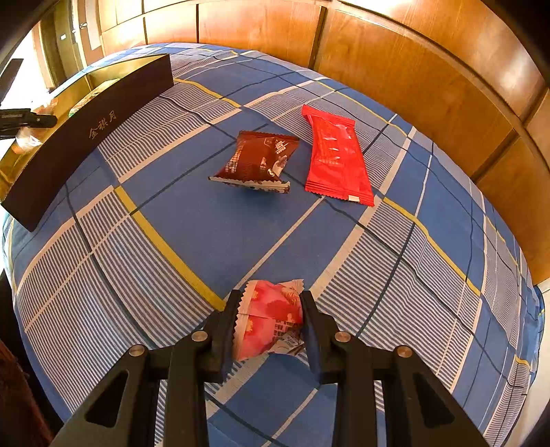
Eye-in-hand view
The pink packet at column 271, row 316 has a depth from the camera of 90mm.
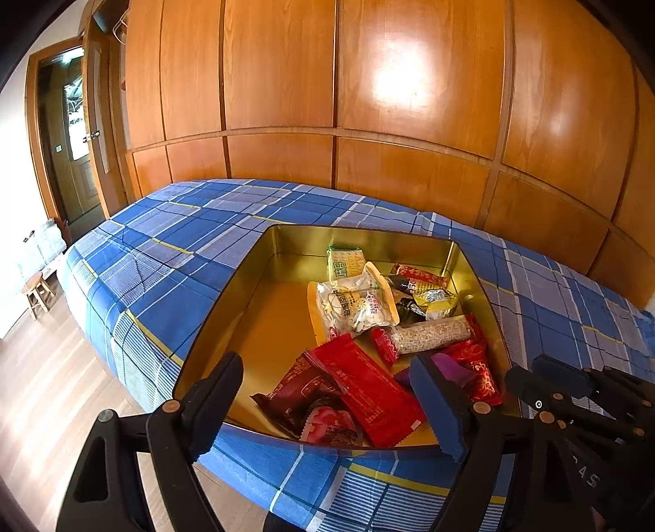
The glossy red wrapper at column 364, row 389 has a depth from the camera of 199mm.
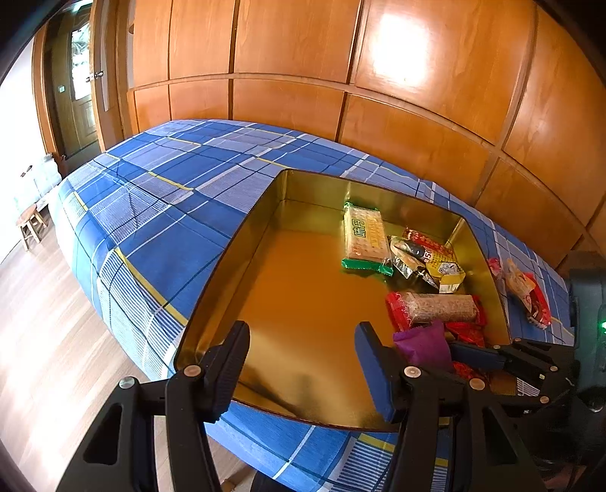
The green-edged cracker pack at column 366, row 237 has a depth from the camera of 261mm.
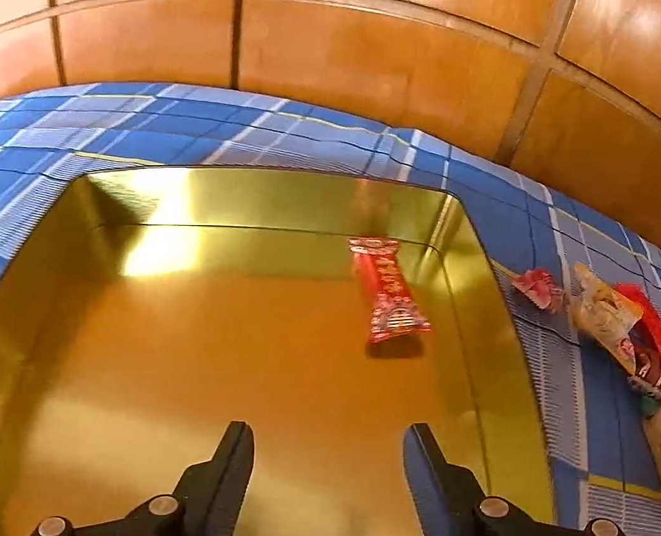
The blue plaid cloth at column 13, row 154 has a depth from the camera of 354mm.
